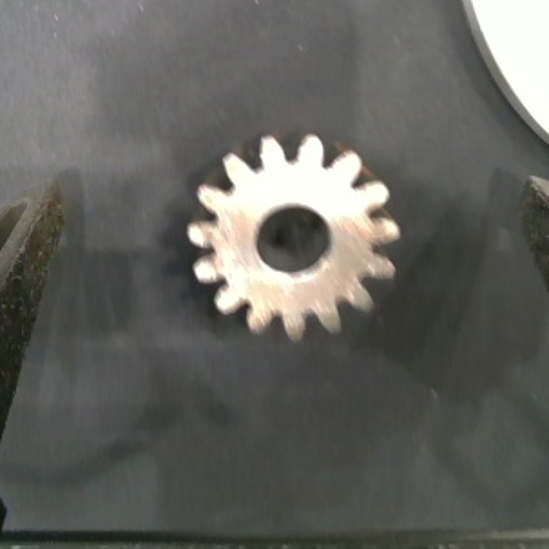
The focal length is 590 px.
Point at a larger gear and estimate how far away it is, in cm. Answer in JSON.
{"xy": [298, 185], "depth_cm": 11.4}
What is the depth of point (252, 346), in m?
0.151
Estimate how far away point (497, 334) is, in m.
0.147
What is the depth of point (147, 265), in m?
0.146
